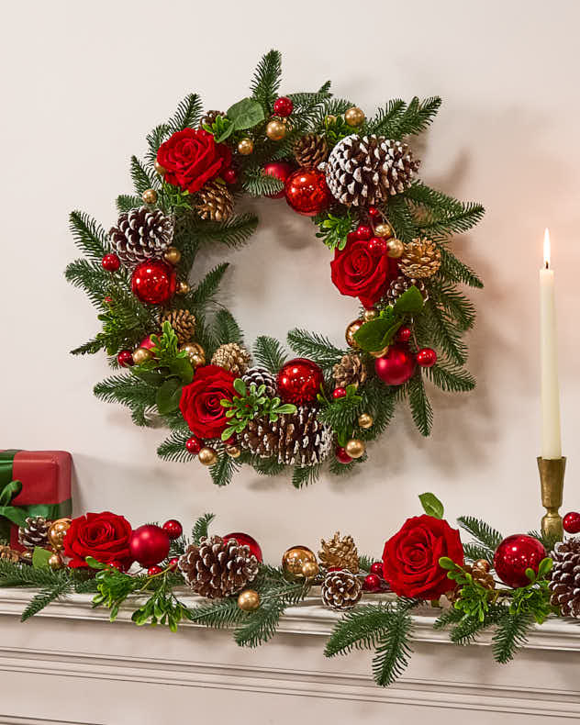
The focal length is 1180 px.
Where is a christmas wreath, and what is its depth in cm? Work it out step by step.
Position in the image: (367, 267)
Opposite edges: (158, 451), (415, 98)
Apparent size = √((415 - 158)² + (451 - 98)²) = 437 px
True size ≈ 52.1 cm
Distance from the camera = focal length × true size / apparent size = 1180 × 52.1 / 437 = 140.7 cm
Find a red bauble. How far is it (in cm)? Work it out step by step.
Position in the image: (518, 559)
Opposite edges: (502, 581), (533, 538)
Apparent size = √((533 - 502)² + (581 - 538)²) = 53 px
True size ≈ 5.6 cm
Distance from the camera = focal length × true size / apparent size = 1180 × 5.6 / 53 = 124.7 cm
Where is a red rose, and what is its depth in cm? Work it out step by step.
Position in the image: (421, 557)
Opposite edges: (400, 596), (440, 519)
Apparent size = √((440 - 400)² + (596 - 519)²) = 87 px
True size ≈ 9.0 cm
Distance from the camera = focal length × true size / apparent size = 1180 × 9.0 / 87 = 122.1 cm
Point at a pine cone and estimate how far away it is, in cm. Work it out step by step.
Position in the image: (368, 169)
Opposite edges: (326, 175), (418, 162)
Apparent size = √((418 - 326)² + (175 - 162)²) = 93 px
True size ≈ 10.7 cm
Distance from the camera = focal length × true size / apparent size = 1180 × 10.7 / 93 = 135.8 cm
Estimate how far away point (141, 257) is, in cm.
143.7
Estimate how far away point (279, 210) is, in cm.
149.3
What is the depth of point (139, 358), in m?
1.409
